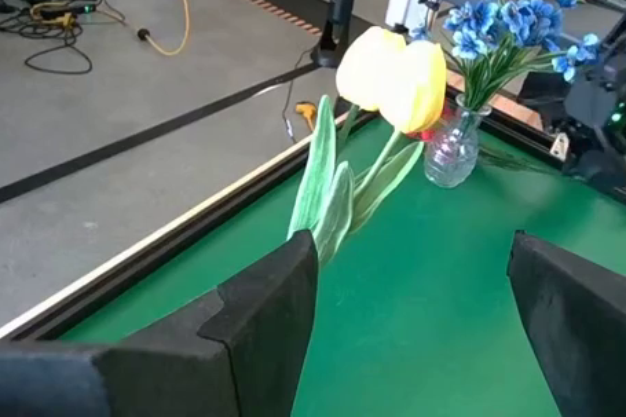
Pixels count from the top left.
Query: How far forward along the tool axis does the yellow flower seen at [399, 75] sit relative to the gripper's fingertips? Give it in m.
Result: Estimated 0.133 m.
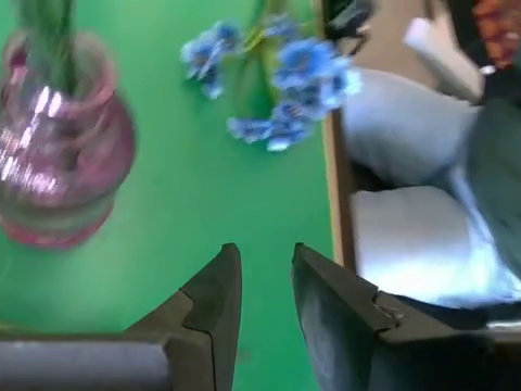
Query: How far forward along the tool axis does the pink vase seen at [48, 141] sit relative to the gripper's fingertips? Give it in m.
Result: Estimated 0.014 m.
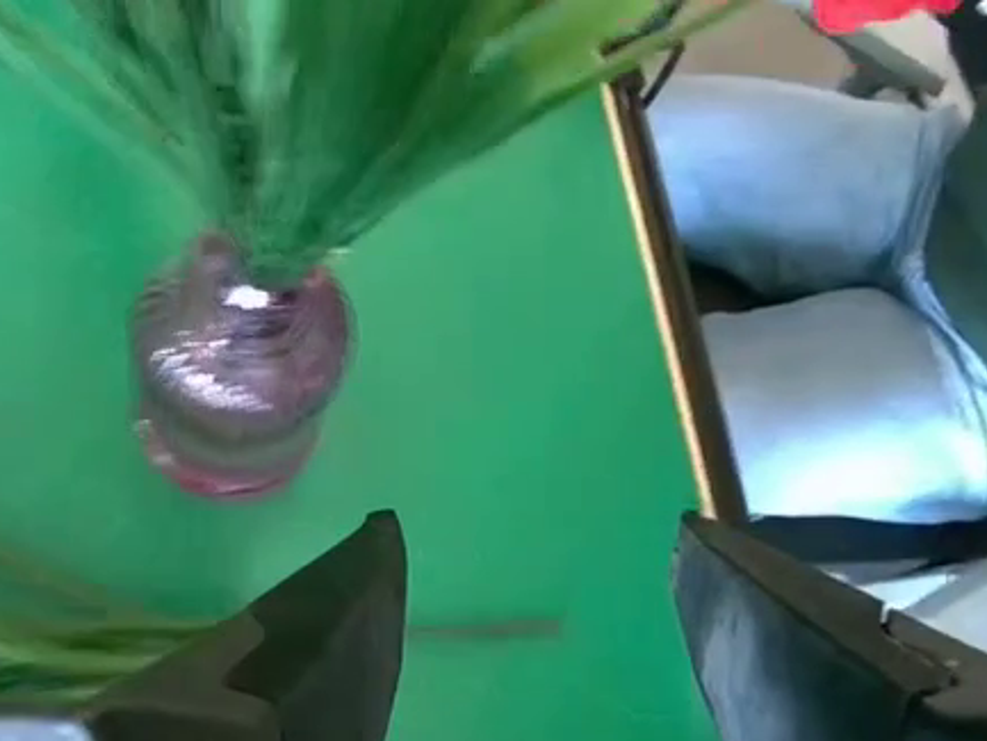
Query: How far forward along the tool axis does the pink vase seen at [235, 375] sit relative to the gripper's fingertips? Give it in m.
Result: Estimated 0.085 m.
